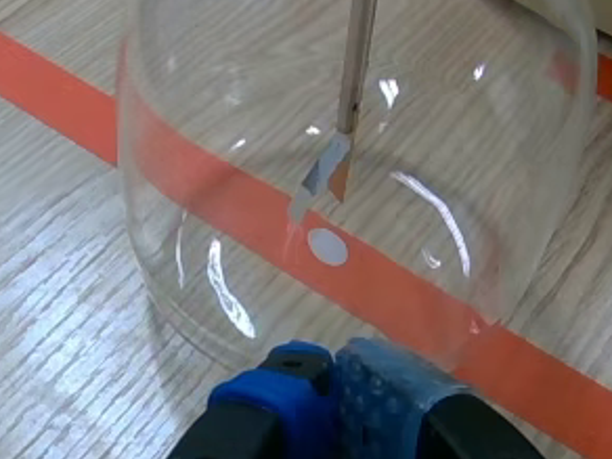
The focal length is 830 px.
The depth at point x=564, y=376 is 19.6 cm.
The photo places point x=160, y=386 at a depth of 18.4 cm.
Measured from the camera, the closer of point x=95, y=51 and point x=36, y=170 is point x=36, y=170.
Measured from the camera, point x=443, y=311 is 19.6 cm away.
